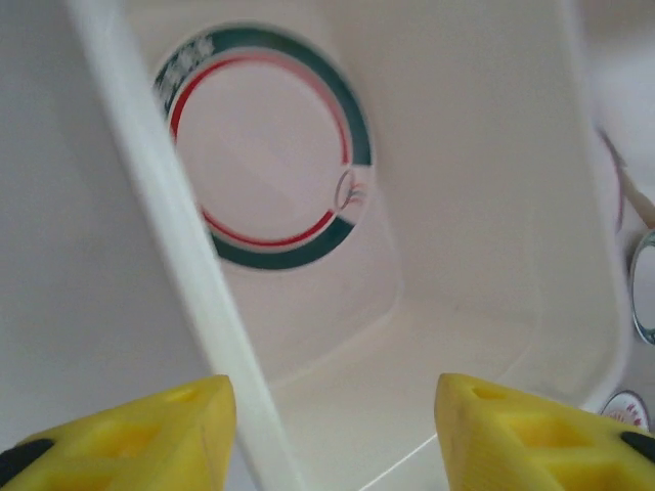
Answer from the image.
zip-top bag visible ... no
plastic bin (x, y) ... (481, 204)
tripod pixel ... no tripod in view
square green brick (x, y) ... square green brick not found
